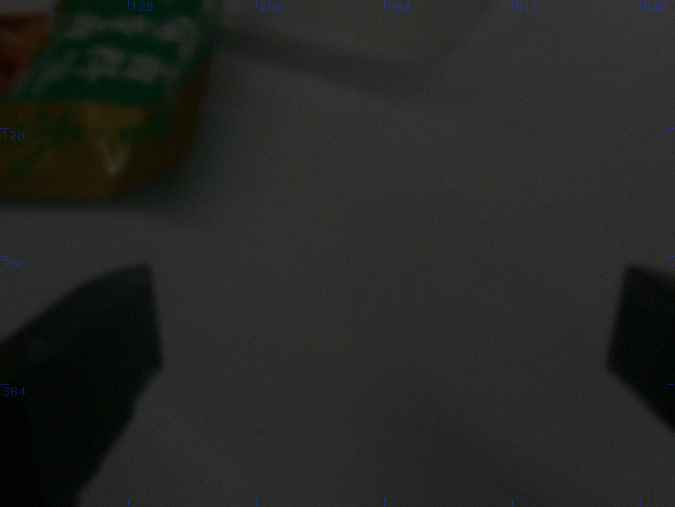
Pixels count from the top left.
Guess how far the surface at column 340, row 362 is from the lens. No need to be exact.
The camera is 0.15 metres from the surface at column 340, row 362.
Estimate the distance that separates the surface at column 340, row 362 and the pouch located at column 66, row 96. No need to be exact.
Approximately 0.20 metres.
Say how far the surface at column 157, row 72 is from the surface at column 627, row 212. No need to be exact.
About 0.24 metres, straight-line.
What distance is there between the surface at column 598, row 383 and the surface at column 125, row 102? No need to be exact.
roughly 0.24 metres
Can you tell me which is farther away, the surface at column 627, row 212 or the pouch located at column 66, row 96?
The pouch located at column 66, row 96 is more distant.
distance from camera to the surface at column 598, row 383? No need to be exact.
The camera is 0.14 metres from the surface at column 598, row 383.
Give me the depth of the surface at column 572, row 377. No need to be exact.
About 0.15 metres from the camera.
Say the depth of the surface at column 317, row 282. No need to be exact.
About 0.17 metres from the camera.
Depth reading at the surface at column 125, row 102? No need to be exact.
It's about 0.23 metres away.
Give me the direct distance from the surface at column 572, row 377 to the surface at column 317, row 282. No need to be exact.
My estimate is 0.09 metres.
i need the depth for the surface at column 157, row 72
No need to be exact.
Estimated at 0.24 metres.
